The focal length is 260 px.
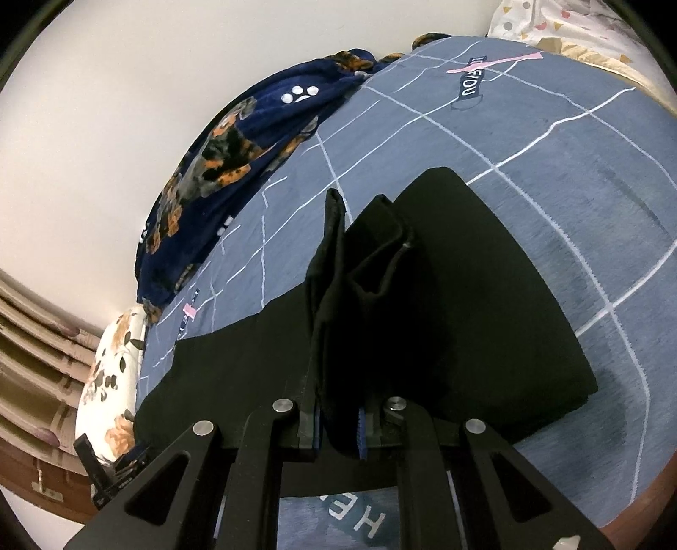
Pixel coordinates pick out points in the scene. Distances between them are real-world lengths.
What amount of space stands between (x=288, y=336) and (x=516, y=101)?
29.8 cm

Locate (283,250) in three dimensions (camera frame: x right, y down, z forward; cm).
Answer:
(-6.0, -4.1, 28.5)

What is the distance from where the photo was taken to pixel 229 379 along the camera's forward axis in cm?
23.7

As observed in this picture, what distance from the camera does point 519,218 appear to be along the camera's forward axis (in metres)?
0.125

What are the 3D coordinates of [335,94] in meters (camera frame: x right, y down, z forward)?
(-0.003, -0.345, 0.376)

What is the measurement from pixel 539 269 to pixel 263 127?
0.441 m

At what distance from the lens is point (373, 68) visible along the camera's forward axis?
0.391 metres

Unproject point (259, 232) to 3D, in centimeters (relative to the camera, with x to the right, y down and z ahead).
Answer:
(-10.9, -7.6, 34.8)

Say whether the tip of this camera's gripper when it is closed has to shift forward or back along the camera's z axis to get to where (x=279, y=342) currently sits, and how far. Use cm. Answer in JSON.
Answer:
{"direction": "forward", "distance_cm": 8.1}

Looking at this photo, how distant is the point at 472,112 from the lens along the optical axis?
0.181m

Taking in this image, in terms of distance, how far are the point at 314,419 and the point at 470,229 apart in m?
0.126

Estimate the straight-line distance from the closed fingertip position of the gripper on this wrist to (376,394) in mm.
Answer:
46

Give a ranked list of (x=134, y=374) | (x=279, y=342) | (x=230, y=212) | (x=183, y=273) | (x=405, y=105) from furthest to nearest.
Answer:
(x=134, y=374) > (x=183, y=273) > (x=230, y=212) > (x=405, y=105) > (x=279, y=342)

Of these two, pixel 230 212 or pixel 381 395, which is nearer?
pixel 381 395

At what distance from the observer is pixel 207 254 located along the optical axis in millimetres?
493

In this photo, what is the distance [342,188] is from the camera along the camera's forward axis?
0.854ft

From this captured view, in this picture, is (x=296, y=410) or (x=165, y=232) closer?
(x=296, y=410)

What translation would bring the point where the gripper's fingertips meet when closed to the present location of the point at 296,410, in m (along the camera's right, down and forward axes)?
(-0.015, 0.004, -0.050)

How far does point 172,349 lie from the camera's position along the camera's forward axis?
447 mm

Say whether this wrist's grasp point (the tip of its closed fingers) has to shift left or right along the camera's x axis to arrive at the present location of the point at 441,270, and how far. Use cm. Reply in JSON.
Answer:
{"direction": "right", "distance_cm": 5.6}

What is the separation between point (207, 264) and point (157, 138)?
14.37 inches

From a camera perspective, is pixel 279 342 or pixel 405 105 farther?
pixel 405 105

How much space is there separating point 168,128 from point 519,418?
732 millimetres

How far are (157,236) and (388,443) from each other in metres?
0.633

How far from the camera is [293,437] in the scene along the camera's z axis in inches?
2.74

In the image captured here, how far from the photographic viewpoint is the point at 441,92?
0.224m

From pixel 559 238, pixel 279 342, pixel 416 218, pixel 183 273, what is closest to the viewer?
pixel 559 238
